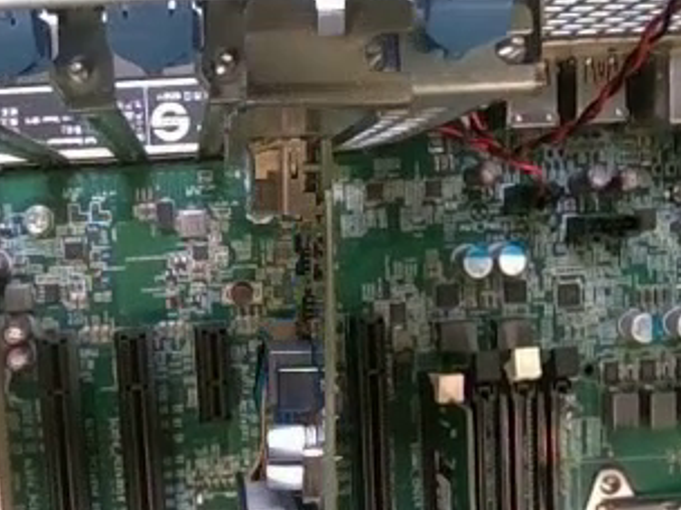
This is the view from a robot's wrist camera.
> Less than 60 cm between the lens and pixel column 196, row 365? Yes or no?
Yes.
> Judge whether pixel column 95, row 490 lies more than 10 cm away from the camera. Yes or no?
Yes.
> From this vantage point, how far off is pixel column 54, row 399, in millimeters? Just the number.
224
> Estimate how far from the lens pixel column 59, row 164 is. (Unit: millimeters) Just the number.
220
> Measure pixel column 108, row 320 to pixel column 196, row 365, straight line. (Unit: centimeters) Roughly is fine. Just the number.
3
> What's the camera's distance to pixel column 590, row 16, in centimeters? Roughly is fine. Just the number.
19
